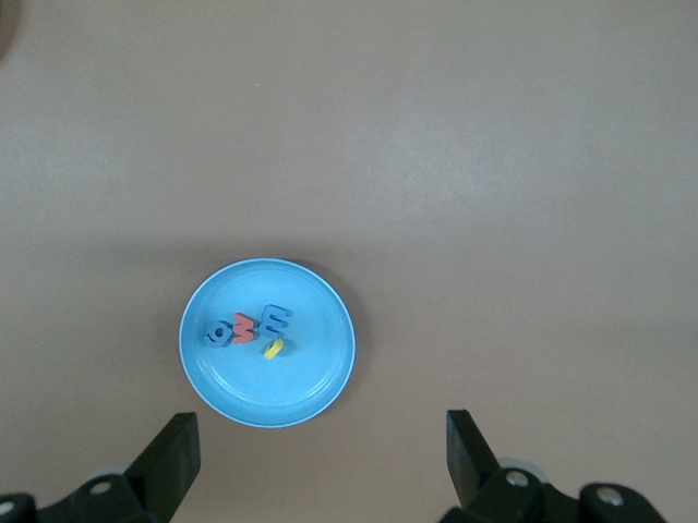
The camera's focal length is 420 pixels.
(1) The blue plate at (316, 377) — left of the gripper or not? Return a boolean.
Solution: True
(2) camera to the blue plate at (316, 377) distance pls
Give it in cm. Tell me briefly.
Solution: Close to 49.5 centimetres.
